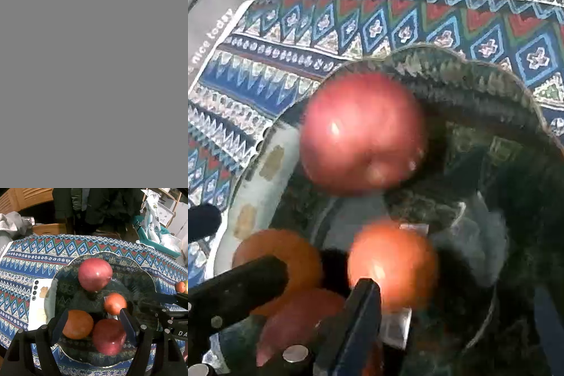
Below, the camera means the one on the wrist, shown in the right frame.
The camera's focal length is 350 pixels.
<question>How far back from the lens is the small orange-red fruit near (395, 263)?
A: 162 mm
B: 42 mm
C: 82 mm
D: 318 mm</question>
<answer>A: 162 mm</answer>
<question>Can you tell how far the spot at (439, 112) is from the camera?
A: 439 mm
B: 222 mm
C: 867 mm</question>
<answer>B: 222 mm</answer>
<question>In this picture, how far from the camera is the big red apple near (361, 133)?
A: 56 mm
B: 100 mm
C: 178 mm
D: 315 mm</question>
<answer>C: 178 mm</answer>
<question>which is deeper the spot at (284, 188) or the spot at (434, 192)
A: the spot at (284, 188)
B: the spot at (434, 192)</question>
<answer>A: the spot at (284, 188)</answer>
<question>Say whether the spot at (468, 342) sits closer to the lens than the spot at (438, 136) does.
A: No
B: Yes</question>
<answer>B: Yes</answer>
